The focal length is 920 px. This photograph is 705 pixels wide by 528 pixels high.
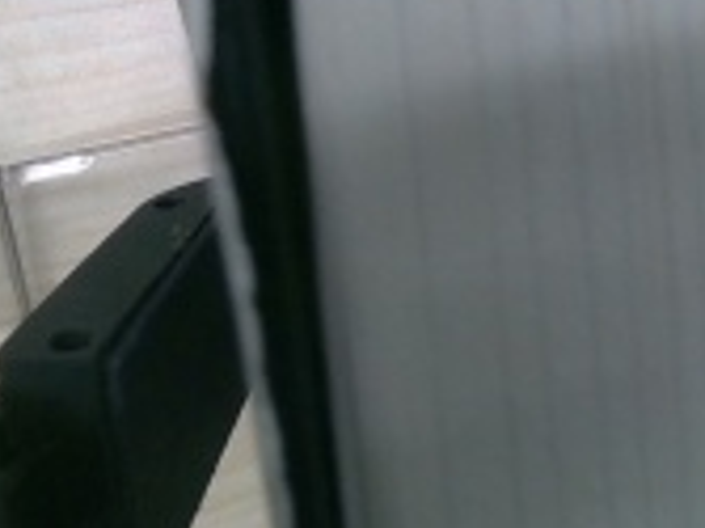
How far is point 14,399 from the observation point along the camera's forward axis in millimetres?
73

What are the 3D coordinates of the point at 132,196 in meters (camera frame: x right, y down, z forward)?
(-0.058, -0.019, 0.258)

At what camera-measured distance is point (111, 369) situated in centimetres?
7.2

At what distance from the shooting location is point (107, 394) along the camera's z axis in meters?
0.072

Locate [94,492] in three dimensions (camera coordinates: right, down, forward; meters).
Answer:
(-0.019, 0.017, 0.075)

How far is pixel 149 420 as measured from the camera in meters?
0.078

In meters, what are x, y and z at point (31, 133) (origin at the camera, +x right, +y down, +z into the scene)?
(-0.085, -0.036, 0.257)

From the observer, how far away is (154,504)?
3.11 inches

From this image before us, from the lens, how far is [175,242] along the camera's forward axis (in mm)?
88

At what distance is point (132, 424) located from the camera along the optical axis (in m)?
0.075

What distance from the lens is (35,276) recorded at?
0.859 ft

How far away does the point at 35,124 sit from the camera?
0.257 meters

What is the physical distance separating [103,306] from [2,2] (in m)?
0.203

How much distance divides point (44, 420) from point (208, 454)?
20 millimetres
